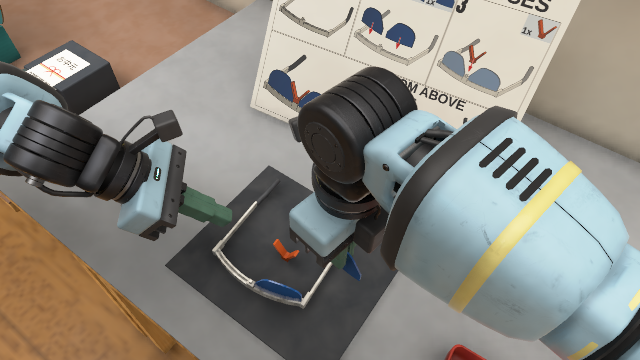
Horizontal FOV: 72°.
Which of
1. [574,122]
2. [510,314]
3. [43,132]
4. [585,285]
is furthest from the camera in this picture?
[574,122]

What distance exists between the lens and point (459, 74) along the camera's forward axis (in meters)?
0.627

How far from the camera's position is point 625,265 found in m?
0.236

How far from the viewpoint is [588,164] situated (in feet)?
2.406

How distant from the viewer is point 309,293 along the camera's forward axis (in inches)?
22.19

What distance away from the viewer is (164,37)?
1.040 meters

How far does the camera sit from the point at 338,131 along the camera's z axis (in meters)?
0.298

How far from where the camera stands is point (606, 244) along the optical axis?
23.4cm

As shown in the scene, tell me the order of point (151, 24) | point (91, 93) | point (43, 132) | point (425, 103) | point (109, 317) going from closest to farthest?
point (43, 132) < point (425, 103) < point (91, 93) < point (151, 24) < point (109, 317)

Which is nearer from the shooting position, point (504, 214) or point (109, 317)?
point (504, 214)

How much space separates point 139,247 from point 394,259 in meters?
0.442

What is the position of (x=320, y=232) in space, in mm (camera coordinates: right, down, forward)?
(0, 45, 380)

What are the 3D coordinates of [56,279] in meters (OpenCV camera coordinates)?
(-0.903, 0.341, 1.506)

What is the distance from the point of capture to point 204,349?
532 mm

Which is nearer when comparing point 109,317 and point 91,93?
point 91,93

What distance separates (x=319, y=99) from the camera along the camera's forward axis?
0.311 metres

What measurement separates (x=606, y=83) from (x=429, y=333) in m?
0.485

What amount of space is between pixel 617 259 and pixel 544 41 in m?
0.423

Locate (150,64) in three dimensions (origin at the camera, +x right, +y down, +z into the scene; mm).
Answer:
(-377, -257, 978)

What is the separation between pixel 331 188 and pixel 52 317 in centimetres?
144.9

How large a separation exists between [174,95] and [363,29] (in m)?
0.367

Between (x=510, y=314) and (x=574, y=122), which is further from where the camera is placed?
(x=574, y=122)

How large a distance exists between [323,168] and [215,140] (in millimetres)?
437
